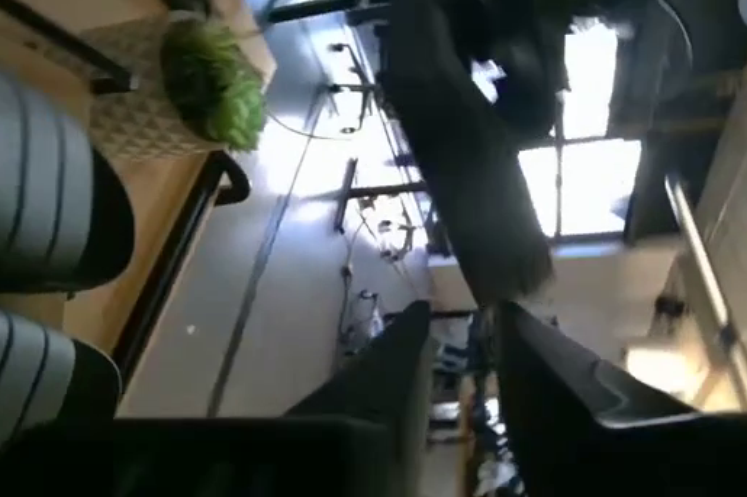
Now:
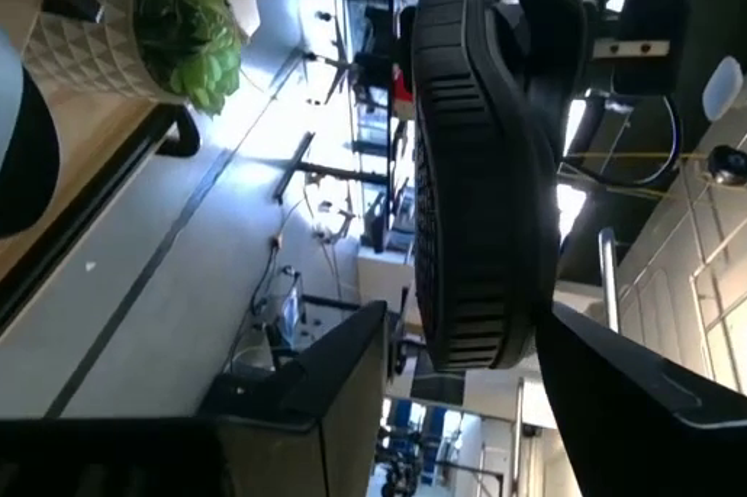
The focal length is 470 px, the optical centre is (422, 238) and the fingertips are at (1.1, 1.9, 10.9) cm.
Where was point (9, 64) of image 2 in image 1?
[77, 140]
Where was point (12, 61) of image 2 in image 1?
[79, 138]
